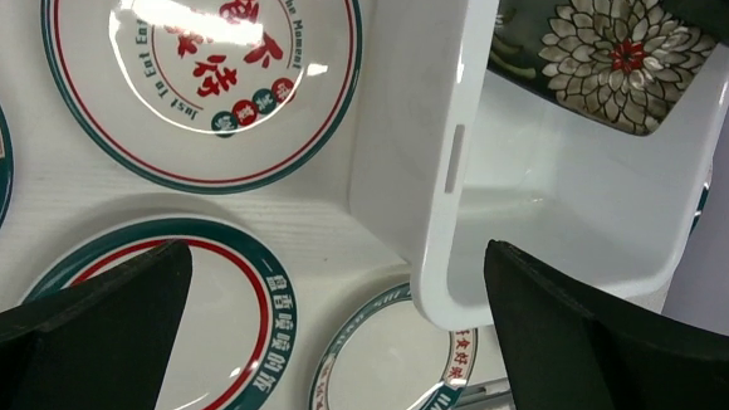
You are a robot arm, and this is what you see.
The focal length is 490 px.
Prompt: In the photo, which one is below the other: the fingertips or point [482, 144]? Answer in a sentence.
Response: In the photo, the fingertips are below point [482, 144].

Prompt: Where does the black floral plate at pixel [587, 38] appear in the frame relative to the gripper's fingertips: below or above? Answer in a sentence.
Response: In the frame, the black floral plate at pixel [587, 38] is above the gripper's fingertips.

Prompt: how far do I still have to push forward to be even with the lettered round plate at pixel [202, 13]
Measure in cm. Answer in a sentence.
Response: Only counting the approach direction, the lettered round plate at pixel [202, 13] is forward of the fingertip plane by 20.4 centimeters.

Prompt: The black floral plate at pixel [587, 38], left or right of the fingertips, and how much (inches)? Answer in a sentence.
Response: Laterally, the black floral plate at pixel [587, 38] lies away from the gripper tips by 7.2 inches right.

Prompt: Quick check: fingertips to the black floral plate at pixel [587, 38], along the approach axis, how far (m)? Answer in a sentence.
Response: Along where the gripper points, the separation between its tips and the black floral plate at pixel [587, 38] is 0.248 meters.

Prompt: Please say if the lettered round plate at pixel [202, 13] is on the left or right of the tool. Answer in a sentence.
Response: Aligning the TCP with the lettered round plate at pixel [202, 13] requires a shift to the left.

